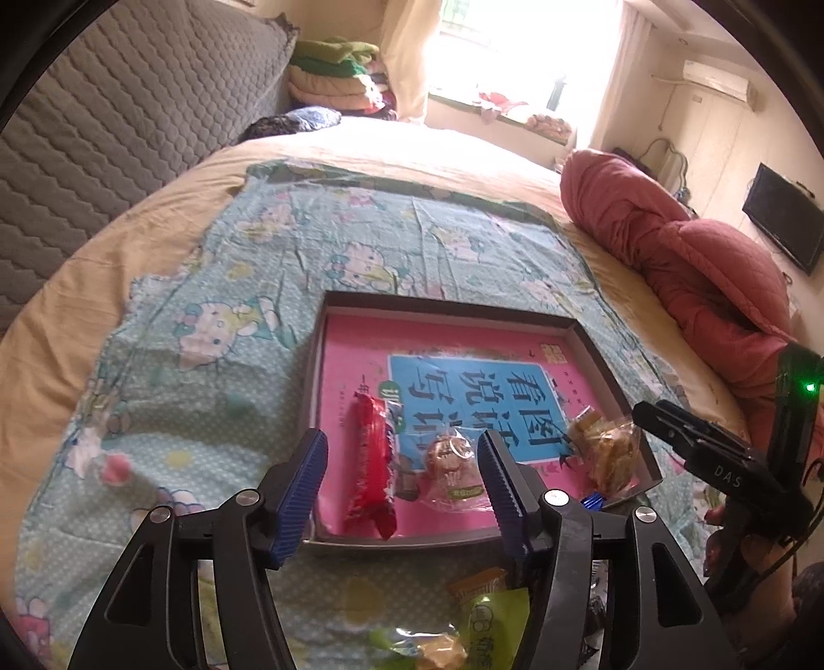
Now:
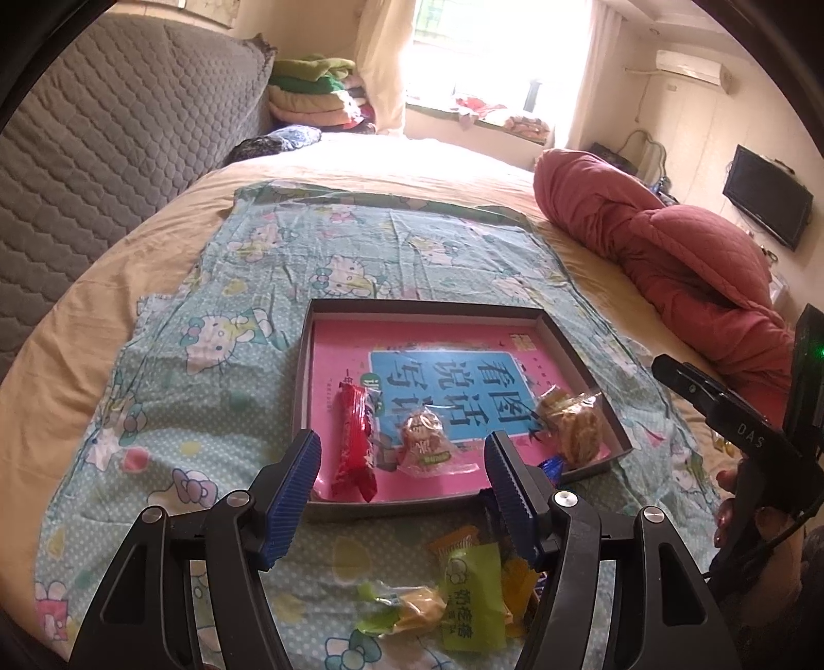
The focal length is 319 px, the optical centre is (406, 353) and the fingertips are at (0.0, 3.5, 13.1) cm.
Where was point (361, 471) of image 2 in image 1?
[380, 505]
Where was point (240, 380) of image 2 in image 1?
[239, 381]
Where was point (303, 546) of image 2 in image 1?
[309, 588]
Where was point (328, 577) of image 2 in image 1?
[336, 622]
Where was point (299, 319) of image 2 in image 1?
[310, 312]
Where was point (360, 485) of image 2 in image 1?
[377, 520]
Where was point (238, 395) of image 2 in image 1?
[236, 399]
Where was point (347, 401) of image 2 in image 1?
[364, 417]
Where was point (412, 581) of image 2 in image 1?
[428, 623]
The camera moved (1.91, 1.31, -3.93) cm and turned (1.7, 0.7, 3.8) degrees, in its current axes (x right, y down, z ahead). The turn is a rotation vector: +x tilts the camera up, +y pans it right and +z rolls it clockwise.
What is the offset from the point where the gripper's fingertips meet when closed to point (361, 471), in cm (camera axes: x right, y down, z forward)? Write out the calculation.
Match in image 1: (380, 505)
Lens distortion: too large to triangulate
Depth ≈ 20.3 cm
Right of the camera ≈ -3.0 cm
Down from the camera ≈ 7.9 cm
From the fingertips = (right, down, depth) − fingertips = (-3.0, 7.9, 20.3) − (0.0, 3.5, 13.1) = (-3.0, 4.4, 7.2) cm
Would the fingertips close on that exact spot? no
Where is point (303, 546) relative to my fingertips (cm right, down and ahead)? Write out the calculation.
Match in image 1: (309, 588)
Lens distortion: too large to triangulate
Depth ≈ 17.3 cm
Right of the camera ≈ -6.7 cm
Down from the camera ≈ 12.6 cm
From the fingertips = (right, down, depth) − fingertips = (-6.7, 12.6, 17.3) − (0.0, 3.5, 13.1) = (-6.7, 9.1, 4.2) cm
Would the fingertips close on that exact spot? no
